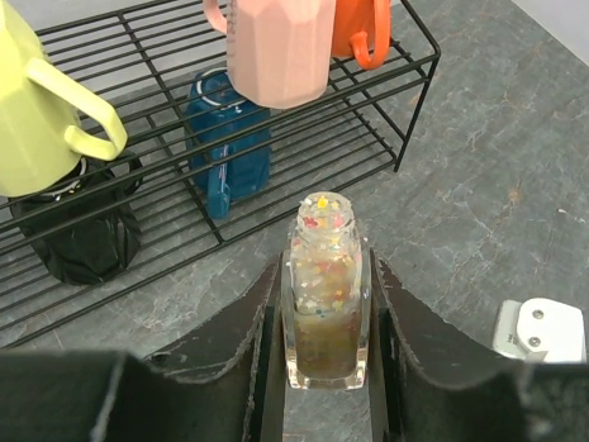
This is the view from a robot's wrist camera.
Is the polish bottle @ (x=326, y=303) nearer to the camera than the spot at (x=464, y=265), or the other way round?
The polish bottle @ (x=326, y=303).

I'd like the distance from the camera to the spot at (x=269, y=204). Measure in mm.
513 millimetres.

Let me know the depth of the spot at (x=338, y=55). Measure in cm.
43.4 centimetres.

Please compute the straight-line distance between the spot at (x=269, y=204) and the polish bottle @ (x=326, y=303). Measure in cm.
39.7 centimetres.

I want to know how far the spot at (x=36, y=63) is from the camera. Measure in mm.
290 millimetres.

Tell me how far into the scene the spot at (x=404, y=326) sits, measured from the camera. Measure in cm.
9.4 centimetres.

